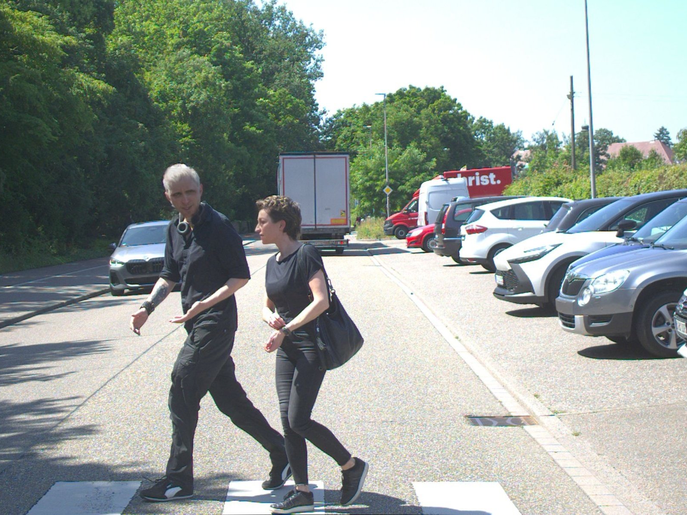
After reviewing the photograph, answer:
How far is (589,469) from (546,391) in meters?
3.61

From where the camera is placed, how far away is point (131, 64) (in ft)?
229

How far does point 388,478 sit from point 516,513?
2.29 ft

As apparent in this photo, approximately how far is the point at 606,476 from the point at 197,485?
8.31 feet

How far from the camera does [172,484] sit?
796cm

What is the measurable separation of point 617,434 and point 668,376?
298 cm

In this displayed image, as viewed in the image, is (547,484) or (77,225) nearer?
(547,484)

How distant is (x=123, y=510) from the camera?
7.65 m

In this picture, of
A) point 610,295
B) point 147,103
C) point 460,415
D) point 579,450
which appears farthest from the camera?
point 147,103

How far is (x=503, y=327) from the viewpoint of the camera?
19165 millimetres

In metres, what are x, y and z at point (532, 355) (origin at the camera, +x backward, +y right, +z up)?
(-15.57, 1.99, -1.02)

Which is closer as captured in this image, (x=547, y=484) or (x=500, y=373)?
(x=547, y=484)

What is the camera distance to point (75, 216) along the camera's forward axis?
181ft

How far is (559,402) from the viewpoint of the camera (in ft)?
39.4

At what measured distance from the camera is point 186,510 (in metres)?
7.75

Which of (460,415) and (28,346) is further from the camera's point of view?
(28,346)

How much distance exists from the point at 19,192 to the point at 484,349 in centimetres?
3464

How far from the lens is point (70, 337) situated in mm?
19610

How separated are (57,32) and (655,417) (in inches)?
1604

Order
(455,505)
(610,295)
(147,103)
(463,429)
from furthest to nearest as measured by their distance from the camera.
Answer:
(147,103) → (610,295) → (463,429) → (455,505)

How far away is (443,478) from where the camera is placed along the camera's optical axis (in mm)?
8688

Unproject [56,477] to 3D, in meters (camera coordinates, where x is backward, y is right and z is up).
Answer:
(-8.67, -1.70, -1.29)

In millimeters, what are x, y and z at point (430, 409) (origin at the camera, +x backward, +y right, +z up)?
(-11801, 698, -1211)
